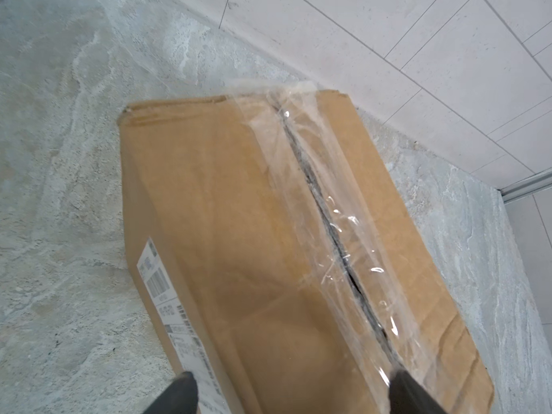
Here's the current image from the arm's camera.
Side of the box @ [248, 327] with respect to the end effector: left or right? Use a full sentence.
Relative to the gripper, the box @ [248, 327] is on the left.
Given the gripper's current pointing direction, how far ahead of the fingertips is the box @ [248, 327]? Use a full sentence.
To be level with the box @ [248, 327], the gripper must still advance 1.3 centimeters.
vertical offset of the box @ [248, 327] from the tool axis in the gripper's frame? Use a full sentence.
The TCP, moving up or down in the tool frame to center on the box @ [248, 327], needs to go 1.2 centimeters up.
